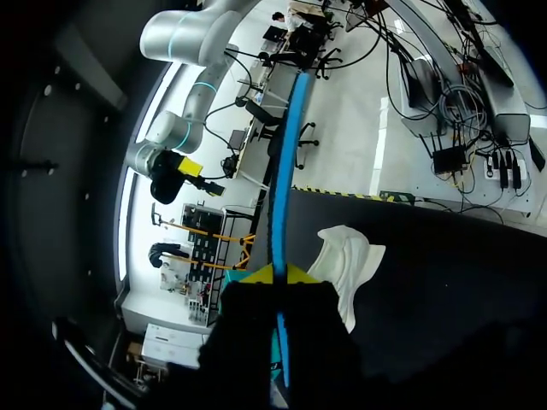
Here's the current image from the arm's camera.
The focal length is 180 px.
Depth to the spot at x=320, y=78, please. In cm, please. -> Approx. 248.3 cm
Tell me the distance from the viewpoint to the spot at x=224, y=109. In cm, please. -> Approx. 291.6 cm
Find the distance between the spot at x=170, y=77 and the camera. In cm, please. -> Approx. 221.5 cm
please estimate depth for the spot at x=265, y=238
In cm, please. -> Approx. 83.3 cm
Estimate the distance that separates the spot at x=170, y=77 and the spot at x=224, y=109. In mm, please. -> Approx. 1278 mm
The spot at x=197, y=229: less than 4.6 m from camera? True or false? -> True
